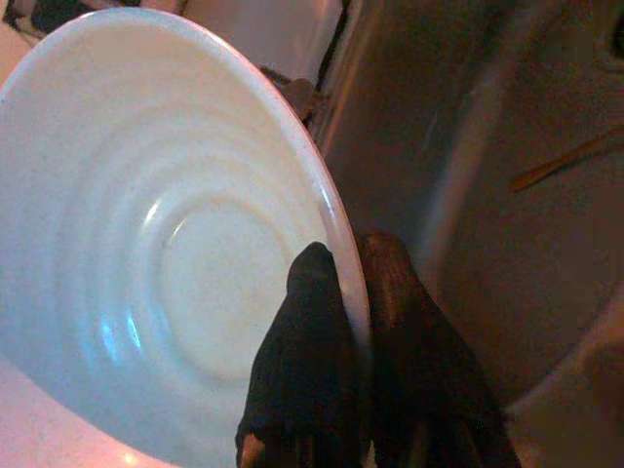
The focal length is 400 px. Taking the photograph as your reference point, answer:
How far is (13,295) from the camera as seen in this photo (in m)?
0.156

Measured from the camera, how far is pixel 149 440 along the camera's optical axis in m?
0.146

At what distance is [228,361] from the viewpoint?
0.141 meters

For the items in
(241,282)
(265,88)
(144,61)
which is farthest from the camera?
(241,282)

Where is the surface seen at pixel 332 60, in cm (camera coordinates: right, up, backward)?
(2.3, 22.7, -50.8)

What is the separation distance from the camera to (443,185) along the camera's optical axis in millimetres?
467

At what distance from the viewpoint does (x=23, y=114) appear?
0.127 meters

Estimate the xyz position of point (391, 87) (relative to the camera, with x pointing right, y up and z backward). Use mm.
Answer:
(89, 172, -452)

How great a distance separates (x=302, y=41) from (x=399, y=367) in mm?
546

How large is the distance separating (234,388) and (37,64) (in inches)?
4.71

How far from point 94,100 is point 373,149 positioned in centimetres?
36.2

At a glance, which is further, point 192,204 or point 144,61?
point 192,204

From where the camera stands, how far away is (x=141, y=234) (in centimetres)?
15.6

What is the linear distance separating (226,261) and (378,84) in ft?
1.232

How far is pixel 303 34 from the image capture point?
0.525 meters

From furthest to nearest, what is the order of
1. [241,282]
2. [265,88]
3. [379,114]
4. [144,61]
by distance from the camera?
[379,114] > [241,282] > [144,61] > [265,88]

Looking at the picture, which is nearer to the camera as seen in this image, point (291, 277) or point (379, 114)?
point (291, 277)

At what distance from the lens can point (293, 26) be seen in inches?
20.54

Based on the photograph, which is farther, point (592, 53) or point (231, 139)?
point (592, 53)

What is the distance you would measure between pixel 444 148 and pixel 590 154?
16.4 centimetres

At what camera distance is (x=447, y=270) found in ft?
1.448

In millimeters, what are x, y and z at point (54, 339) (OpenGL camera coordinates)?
(-108, -43, -160)

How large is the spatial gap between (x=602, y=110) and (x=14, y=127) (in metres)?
0.414
